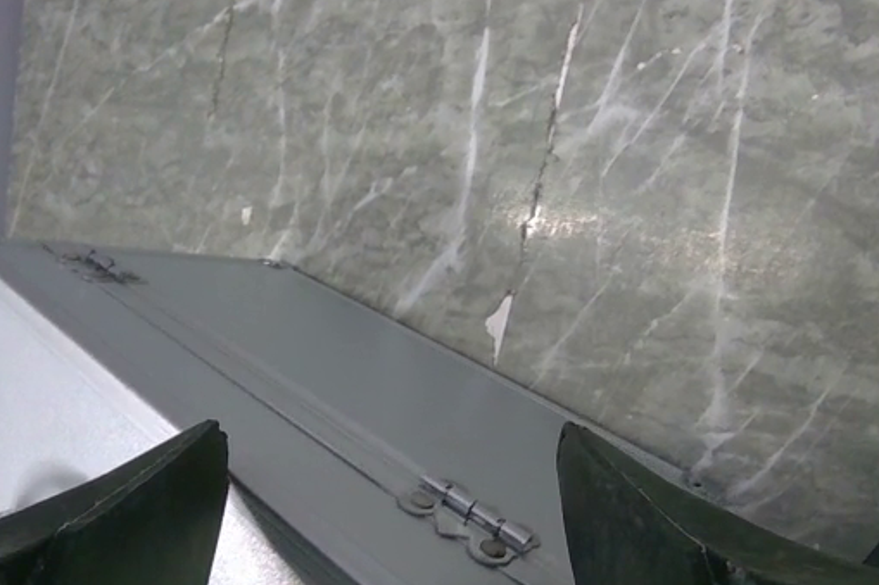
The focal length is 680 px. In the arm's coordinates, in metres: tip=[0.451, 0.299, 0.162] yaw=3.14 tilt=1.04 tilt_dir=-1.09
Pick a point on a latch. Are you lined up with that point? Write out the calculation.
Latch: pixel (494, 539)
Where the gripper would land if lowered vertically: (632, 400)
Offset right in the image: about 0.014 m (measured in the arm's xy plane; from this camera angle, the point appears left of the landing spot)
Offset up in the image: about -0.024 m
Image right, in the arm's axes = (cos(yaw), sin(yaw)) = (cos(3.14), sin(3.14)) = (-1.000, 0.002)
Image up, in the arm's axes = (-sin(yaw), cos(yaw)) = (-0.002, -1.000)
Move = offset right * image right + offset up * image up = 0.014 * (-1.000, 0.002) + (-0.024) * (-0.002, -1.000) = (-0.014, 0.024) m
Target = tip + move = (0.451, 0.299) + (-0.014, 0.024) = (0.437, 0.323) m
Distance to move = sqrt((-0.014)^2 + 0.024^2) = 0.028 m
Lined up (within 0.02 m)? 0.028 >= 0.02, so no
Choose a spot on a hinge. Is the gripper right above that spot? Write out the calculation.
Hinge: pixel (95, 266)
Where the gripper would land if lowered vertically: (632, 400)
Offset right in the image: about -0.153 m
Offset up in the image: about 0.051 m
Image right, in the arm's axes = (cos(yaw), sin(yaw)) = (cos(3.14), sin(3.14)) = (-1.000, 0.002)
Image up, in the arm's axes = (-sin(yaw), cos(yaw)) = (-0.002, -1.000)
Move = offset right * image right + offset up * image up = -0.153 * (-1.000, 0.002) + 0.051 * (-0.002, -1.000) = (0.153, -0.051) m
Target = tip + move = (0.451, 0.299) + (0.153, -0.051) = (0.604, 0.248) m
Distance to move = sqrt(0.153^2 + (-0.051)^2) = 0.161 m
Lined up (within 0.02 m)? 0.161 >= 0.02, so no
